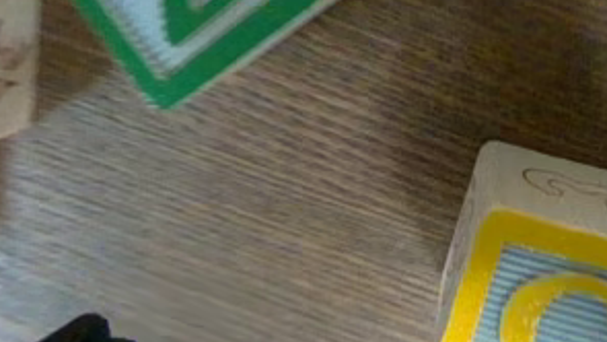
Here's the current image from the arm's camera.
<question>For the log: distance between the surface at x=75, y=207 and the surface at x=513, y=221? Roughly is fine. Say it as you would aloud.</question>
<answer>nine centimetres</answer>
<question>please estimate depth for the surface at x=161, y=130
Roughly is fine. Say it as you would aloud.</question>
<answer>thirteen centimetres</answer>
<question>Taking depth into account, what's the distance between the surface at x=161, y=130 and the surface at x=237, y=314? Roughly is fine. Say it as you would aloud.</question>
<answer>four centimetres</answer>
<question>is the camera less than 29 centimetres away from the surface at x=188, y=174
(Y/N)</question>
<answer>Y</answer>
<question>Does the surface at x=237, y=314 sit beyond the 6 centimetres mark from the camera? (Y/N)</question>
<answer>Y</answer>
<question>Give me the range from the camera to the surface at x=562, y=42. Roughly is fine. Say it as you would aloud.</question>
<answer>eleven centimetres</answer>
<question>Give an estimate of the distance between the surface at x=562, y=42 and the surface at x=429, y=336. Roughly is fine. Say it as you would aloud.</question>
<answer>six centimetres</answer>
